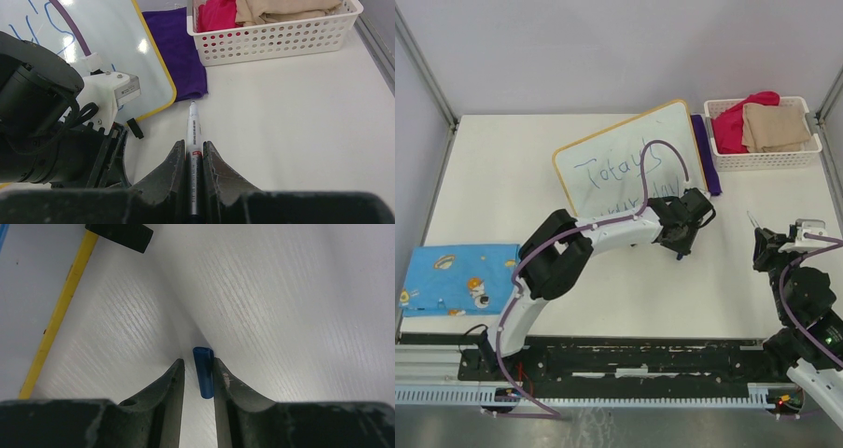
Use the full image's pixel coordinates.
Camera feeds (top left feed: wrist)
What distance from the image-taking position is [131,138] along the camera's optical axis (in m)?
0.410

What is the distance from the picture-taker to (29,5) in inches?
12.98

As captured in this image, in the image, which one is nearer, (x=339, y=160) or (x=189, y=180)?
(x=189, y=180)

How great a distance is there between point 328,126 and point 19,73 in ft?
1.255

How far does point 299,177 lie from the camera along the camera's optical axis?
1.082 feet

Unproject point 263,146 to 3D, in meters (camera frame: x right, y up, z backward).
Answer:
(0.100, -0.051, -0.366)

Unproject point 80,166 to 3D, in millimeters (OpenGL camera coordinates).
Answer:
(-119, -56, -247)

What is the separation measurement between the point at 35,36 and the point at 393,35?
0.630 m

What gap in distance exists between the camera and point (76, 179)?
0.825 feet

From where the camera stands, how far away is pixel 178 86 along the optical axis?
1.475 ft

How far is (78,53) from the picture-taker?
14.00 inches

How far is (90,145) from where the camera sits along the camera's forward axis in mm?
258

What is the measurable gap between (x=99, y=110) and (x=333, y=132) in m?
0.326

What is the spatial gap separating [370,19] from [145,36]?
0.509 metres

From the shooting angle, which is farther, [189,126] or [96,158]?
[96,158]

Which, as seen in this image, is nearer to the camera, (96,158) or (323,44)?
(96,158)

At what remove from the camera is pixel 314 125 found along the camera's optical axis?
374mm

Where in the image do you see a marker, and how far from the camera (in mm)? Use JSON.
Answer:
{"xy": [193, 128], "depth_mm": 167}
